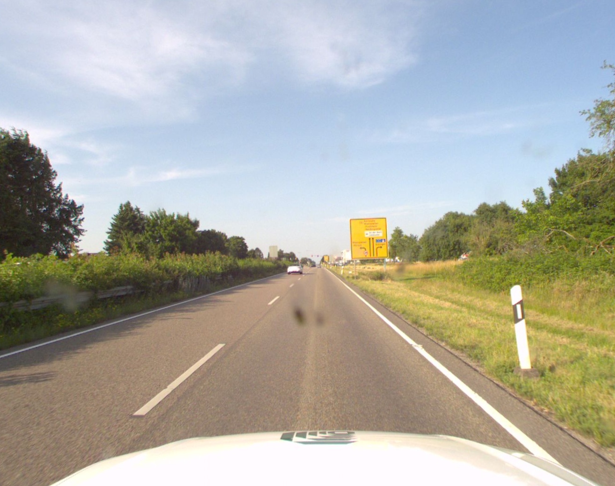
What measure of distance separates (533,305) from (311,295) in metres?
9.42

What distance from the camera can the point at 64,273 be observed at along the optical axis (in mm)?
12943

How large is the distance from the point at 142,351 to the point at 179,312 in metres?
6.60

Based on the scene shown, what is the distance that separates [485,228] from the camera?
72.2m

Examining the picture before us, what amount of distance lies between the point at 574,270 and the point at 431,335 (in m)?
10.1

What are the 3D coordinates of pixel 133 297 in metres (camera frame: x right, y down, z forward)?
(-6.28, 1.95, 16.34)

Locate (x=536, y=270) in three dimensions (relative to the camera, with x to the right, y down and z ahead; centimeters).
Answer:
(953, 116, 1872)

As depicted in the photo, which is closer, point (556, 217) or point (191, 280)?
point (191, 280)

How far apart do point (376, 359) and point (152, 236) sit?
7439 cm

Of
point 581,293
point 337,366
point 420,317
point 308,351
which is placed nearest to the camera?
point 337,366

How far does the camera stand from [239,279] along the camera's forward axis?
111 feet

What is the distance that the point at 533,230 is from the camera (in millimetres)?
28546

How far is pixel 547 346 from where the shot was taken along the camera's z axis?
24.8 feet

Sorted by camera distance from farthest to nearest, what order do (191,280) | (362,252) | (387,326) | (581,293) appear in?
(362,252) > (191,280) > (581,293) > (387,326)

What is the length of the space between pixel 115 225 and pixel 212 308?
6641 cm

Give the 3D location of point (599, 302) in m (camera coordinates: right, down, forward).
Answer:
(8.49, 1.74, 13.04)

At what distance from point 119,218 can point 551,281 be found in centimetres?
7142

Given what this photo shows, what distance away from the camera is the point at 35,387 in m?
5.78

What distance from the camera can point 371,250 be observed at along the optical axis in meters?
36.5

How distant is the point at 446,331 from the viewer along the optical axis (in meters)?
9.95

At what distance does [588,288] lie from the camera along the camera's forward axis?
46.0ft

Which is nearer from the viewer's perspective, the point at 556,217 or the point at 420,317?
the point at 420,317

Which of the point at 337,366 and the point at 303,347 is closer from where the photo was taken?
the point at 337,366
